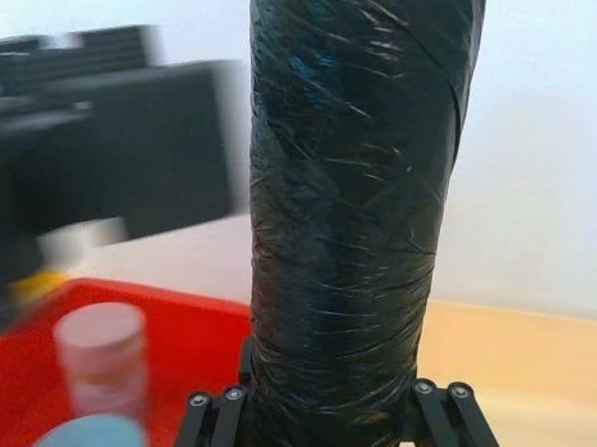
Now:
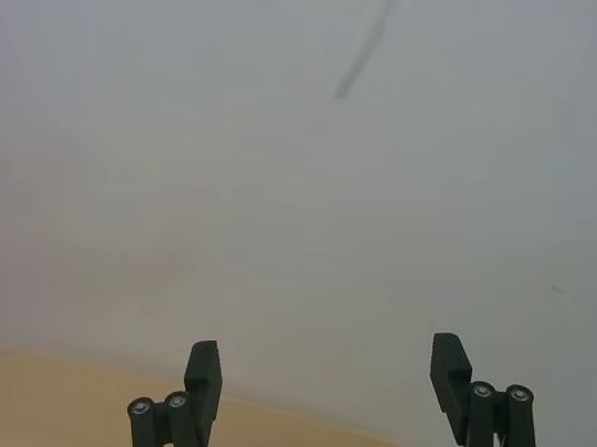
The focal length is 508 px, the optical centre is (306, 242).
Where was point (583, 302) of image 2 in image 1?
out of view
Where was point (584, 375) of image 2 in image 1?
out of view
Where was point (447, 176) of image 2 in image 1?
out of view
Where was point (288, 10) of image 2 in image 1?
out of view
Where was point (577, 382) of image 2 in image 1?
out of view
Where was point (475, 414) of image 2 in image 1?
on the gripper
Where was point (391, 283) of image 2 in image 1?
out of view
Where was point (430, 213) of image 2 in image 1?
out of view
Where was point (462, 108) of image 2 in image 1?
out of view
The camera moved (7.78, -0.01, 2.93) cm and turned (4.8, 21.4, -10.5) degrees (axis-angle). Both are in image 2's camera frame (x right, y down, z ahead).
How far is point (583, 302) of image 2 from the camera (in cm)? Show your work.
In image 1: out of view, so can't triangulate
Depth ≈ 35.4 cm
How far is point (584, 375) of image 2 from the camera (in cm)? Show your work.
In image 1: out of view, so can't triangulate
Depth ≈ 37.0 cm
